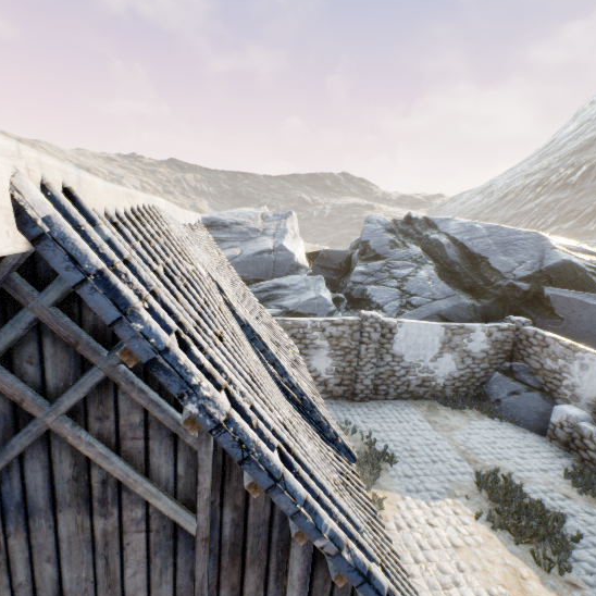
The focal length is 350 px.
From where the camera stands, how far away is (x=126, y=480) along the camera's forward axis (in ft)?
6.13

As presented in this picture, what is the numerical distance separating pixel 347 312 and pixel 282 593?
15.6 metres

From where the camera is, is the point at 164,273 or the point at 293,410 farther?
the point at 293,410

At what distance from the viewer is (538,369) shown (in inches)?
489

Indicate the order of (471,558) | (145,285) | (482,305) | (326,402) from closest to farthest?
(145,285), (471,558), (326,402), (482,305)

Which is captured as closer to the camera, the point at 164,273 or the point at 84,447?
the point at 84,447

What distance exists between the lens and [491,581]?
624 cm

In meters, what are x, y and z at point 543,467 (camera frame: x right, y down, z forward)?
(6.80, 4.72, 9.73)

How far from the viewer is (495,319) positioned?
15805 mm

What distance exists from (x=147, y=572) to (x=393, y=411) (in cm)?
1110

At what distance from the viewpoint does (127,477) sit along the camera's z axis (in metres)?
1.87

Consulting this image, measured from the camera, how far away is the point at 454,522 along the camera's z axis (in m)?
7.49

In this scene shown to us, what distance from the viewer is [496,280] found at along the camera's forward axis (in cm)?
1622

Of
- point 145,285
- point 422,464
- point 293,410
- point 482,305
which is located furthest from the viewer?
point 482,305

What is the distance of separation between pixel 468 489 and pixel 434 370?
4.96 m

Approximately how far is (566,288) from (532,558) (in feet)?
41.8

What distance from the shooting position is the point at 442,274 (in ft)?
59.5

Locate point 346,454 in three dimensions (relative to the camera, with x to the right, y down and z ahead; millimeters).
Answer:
(616, 2019, 4445)

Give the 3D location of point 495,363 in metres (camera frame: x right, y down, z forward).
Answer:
(7.51, 2.54, 13.41)

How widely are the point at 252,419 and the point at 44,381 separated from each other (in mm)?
1077

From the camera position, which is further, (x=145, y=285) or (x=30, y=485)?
(x=30, y=485)

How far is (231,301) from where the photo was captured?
3.83m

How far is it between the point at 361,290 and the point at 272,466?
54.8 ft
